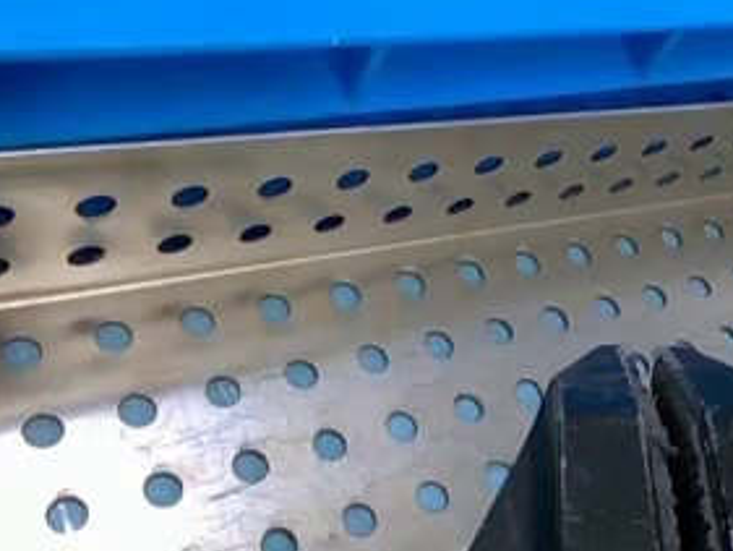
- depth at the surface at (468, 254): 222 millimetres
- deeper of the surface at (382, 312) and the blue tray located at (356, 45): the surface at (382, 312)
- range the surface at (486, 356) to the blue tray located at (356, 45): 72 millimetres
